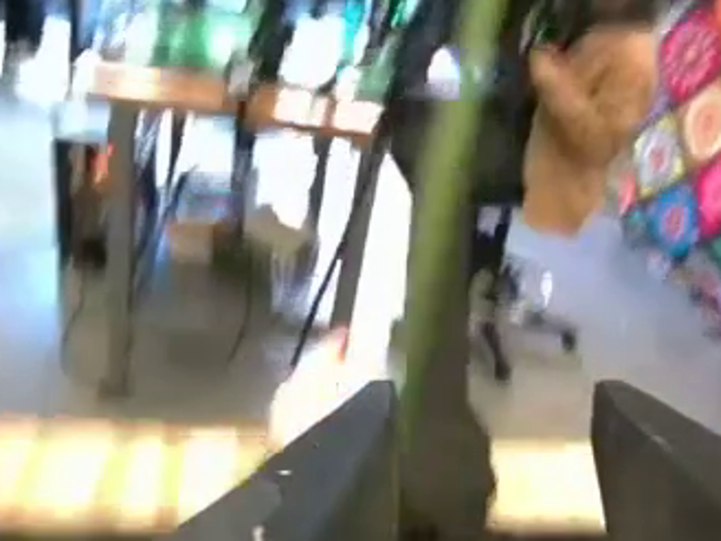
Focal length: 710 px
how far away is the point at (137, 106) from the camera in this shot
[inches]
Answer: approx. 62 in
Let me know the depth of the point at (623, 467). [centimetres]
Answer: approx. 9 cm
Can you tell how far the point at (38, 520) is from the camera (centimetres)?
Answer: approx. 55 cm
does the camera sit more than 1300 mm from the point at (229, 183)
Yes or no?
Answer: yes
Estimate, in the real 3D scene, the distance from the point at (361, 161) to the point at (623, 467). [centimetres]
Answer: approx. 168 cm
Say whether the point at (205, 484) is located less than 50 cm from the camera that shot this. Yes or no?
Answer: no
